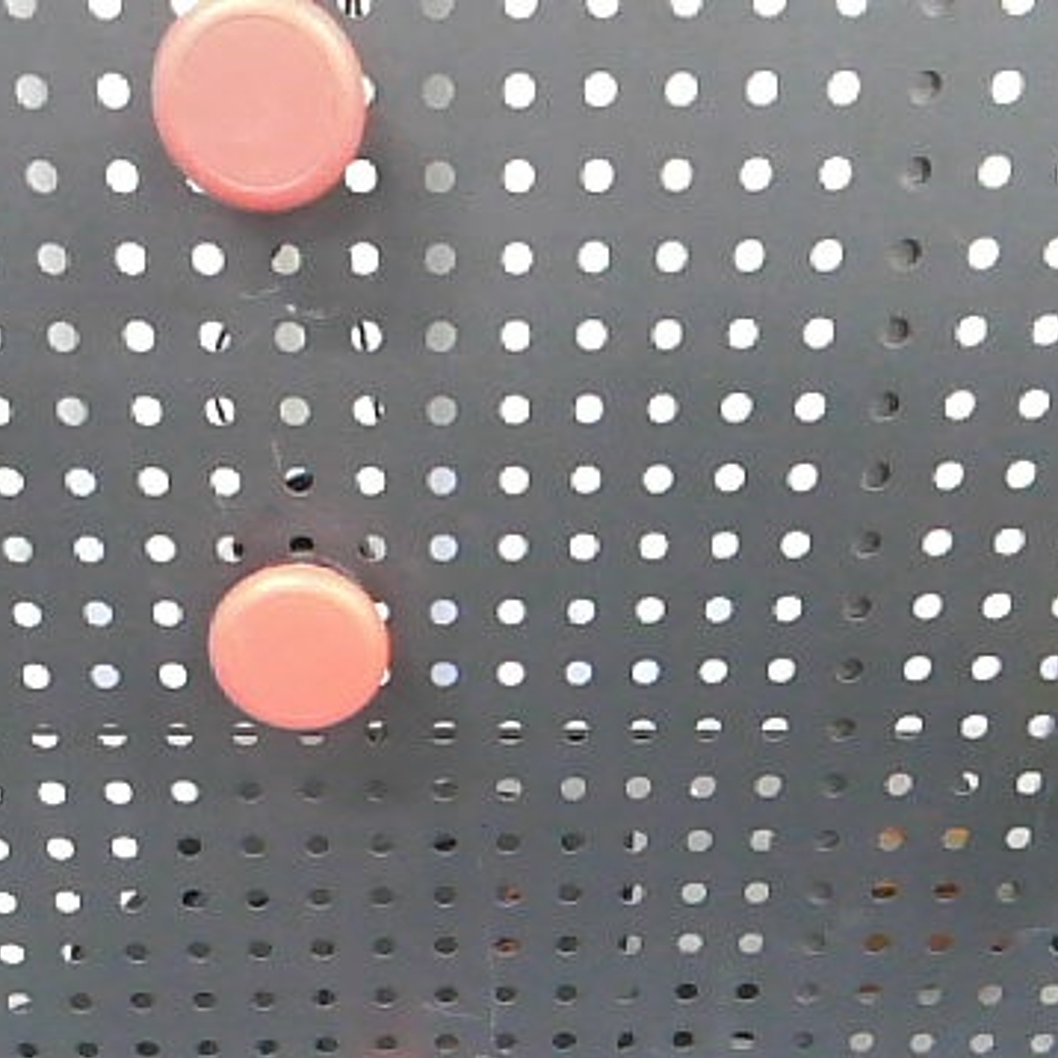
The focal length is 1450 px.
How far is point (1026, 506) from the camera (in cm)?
32.4
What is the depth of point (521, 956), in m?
0.38
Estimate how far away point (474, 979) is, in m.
0.38
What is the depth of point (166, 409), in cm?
31.0
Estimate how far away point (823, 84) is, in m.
0.28
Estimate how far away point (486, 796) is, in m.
0.35
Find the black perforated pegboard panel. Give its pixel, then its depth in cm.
(273, 707), 31.7 cm
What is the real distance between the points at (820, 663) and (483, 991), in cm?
12.3
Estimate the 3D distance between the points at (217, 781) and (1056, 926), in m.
0.22
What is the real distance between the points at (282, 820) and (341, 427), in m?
0.10
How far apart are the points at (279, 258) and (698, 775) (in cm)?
15.3
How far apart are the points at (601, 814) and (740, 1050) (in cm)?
8.4
